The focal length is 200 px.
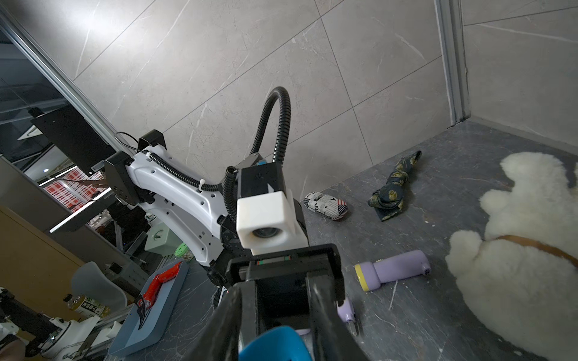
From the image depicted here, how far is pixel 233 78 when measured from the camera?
614mm

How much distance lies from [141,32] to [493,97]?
952mm

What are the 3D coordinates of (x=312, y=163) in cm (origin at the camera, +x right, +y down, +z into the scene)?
(12.4, -5.9, 74.0)

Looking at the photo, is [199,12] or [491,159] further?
[199,12]

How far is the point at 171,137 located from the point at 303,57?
0.50 m

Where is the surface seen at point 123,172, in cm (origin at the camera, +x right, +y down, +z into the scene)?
(-24.9, -1.2, 32.5)

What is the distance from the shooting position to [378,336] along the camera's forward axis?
1.078 feet

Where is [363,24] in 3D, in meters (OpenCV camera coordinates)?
(0.233, -0.398, 0.551)

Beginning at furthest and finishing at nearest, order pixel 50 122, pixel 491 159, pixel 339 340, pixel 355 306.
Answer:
pixel 50 122
pixel 491 159
pixel 355 306
pixel 339 340

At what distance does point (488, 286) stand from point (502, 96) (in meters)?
0.51

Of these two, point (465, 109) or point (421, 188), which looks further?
point (465, 109)

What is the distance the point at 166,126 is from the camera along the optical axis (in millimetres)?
684

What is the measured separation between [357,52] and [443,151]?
350 mm

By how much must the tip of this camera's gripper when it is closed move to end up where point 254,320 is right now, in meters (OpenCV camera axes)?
(-0.018, 0.041, 0.047)

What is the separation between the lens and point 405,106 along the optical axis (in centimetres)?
64.5

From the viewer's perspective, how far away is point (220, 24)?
55.4cm

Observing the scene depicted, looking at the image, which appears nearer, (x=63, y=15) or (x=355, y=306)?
(x=355, y=306)

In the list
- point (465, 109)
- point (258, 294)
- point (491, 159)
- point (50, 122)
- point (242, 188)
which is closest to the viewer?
point (242, 188)

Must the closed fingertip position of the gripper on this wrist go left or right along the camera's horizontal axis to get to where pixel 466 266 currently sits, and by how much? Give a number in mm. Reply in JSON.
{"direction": "right", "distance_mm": 240}

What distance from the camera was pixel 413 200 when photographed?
0.48 metres

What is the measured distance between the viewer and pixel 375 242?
0.45m

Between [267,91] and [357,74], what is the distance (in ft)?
0.90

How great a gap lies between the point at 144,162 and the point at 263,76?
0.43m

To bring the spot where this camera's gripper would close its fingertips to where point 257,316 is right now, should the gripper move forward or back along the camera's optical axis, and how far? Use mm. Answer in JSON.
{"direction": "forward", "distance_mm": 50}

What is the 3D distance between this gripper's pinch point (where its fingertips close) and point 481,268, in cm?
29.0

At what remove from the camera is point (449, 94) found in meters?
0.62

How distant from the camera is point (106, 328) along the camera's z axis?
71.8 centimetres
